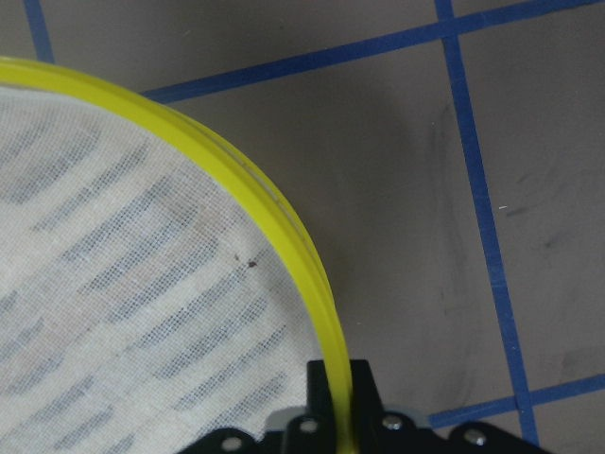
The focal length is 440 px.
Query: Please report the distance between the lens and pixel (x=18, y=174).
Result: 15.7 cm
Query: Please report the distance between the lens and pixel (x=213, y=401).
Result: 16.8 cm
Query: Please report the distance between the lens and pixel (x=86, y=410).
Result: 17.2 cm
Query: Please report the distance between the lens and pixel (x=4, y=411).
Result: 17.0 cm
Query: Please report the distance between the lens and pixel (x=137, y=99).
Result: 12.7 cm
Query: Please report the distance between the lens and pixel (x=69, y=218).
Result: 16.3 cm
